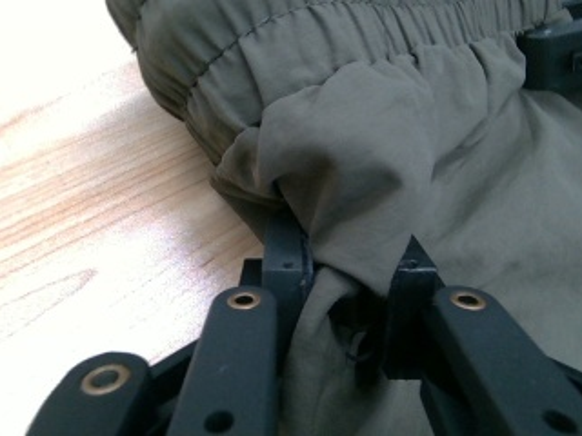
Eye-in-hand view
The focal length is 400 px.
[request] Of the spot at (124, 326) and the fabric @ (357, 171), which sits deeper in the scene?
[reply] The more distant is the spot at (124, 326).
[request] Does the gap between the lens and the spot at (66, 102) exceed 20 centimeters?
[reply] No
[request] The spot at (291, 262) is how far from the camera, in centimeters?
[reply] 7.8 centimeters or so.
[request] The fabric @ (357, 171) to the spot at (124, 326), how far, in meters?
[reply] Around 0.071 meters.
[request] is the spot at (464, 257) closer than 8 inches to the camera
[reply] Yes
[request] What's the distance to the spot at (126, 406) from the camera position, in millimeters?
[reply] Close to 53 millimeters.
